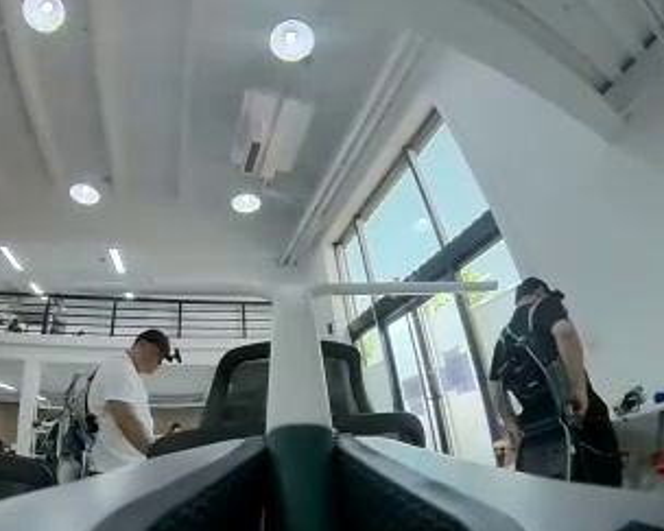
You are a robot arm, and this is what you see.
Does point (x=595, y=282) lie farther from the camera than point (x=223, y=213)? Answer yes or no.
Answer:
No.
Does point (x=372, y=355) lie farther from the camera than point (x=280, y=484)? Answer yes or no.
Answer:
Yes.
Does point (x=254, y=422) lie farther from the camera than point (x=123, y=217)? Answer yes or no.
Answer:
No.
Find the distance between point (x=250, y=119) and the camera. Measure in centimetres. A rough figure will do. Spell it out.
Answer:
Four hundred thirty-four centimetres.
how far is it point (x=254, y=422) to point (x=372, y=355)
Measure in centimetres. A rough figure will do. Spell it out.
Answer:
Four hundred seventy-eight centimetres.
